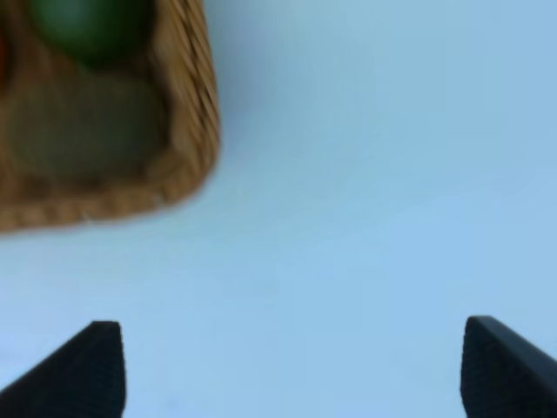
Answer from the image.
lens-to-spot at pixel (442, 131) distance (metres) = 0.337
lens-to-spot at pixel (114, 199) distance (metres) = 0.255
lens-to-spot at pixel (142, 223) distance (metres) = 0.318
